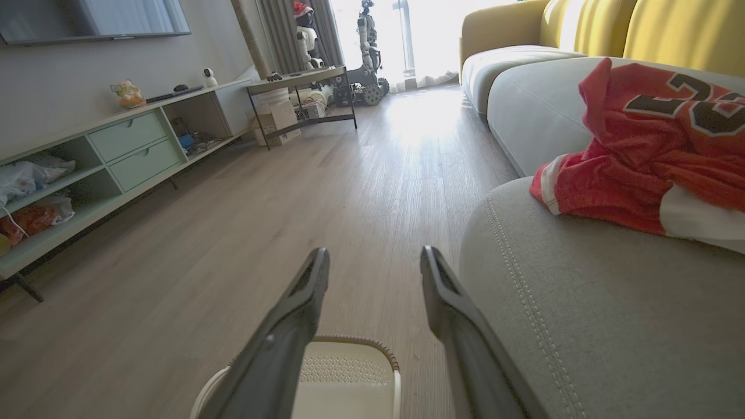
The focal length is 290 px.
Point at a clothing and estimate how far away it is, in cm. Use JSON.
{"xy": [641, 157], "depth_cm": 24.1}
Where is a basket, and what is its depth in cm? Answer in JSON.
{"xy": [349, 368], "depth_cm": 48.6}
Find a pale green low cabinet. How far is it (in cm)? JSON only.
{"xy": [114, 152], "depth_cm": 139.7}
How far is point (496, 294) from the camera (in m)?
0.331
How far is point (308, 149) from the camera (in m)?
2.169
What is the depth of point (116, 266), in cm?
120.6
